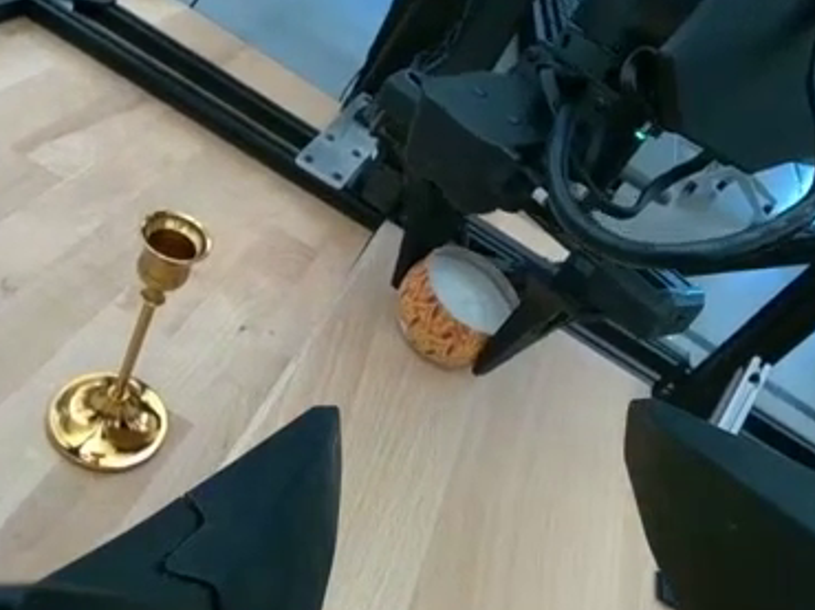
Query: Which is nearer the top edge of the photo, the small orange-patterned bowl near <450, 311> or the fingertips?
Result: the small orange-patterned bowl near <450, 311>
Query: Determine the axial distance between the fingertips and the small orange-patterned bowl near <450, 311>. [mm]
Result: 226
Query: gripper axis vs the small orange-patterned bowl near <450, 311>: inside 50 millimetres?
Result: no
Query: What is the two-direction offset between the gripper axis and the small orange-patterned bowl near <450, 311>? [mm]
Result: 7 to the right and 67 down
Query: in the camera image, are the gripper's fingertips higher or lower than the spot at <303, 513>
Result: higher
